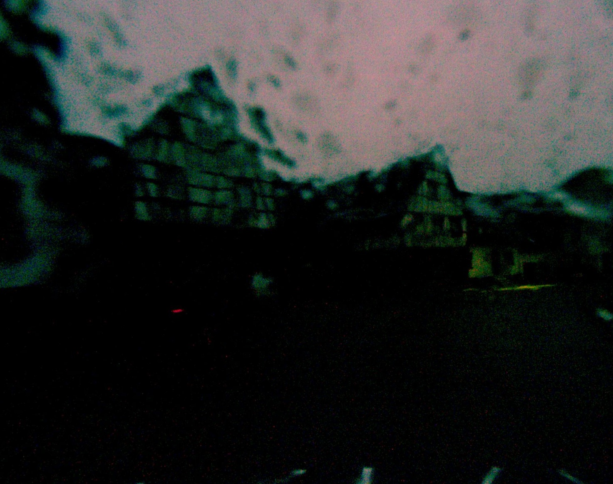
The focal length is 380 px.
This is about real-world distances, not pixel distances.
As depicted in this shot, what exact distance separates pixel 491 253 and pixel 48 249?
30.8 meters

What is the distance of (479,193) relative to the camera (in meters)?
37.1

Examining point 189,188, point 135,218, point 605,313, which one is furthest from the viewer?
point 189,188

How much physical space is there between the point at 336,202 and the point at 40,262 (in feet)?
69.5

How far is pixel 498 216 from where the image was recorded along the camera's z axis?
109 ft

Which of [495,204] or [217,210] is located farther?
[495,204]

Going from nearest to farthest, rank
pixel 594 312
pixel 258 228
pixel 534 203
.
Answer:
1. pixel 594 312
2. pixel 258 228
3. pixel 534 203

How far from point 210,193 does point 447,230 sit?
14.6m

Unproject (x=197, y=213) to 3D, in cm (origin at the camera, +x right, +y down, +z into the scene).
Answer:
(-465, -120, 1798)

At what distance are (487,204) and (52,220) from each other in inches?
1359

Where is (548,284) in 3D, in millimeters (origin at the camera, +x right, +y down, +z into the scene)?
(20244, 3444, 28736)

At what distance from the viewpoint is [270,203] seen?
20.3 meters

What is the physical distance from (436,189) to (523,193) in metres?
29.5

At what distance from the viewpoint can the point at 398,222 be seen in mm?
21828

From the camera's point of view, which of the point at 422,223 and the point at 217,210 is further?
the point at 422,223

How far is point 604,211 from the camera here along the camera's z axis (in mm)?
36926

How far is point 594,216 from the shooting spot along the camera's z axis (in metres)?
37.6

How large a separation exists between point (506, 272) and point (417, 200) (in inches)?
655

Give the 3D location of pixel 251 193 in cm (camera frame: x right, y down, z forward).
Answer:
(-252, -230, 1966)

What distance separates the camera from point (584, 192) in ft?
128

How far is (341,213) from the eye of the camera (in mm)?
27294

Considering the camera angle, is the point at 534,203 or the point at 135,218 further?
the point at 534,203

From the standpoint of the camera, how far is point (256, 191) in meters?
20.0
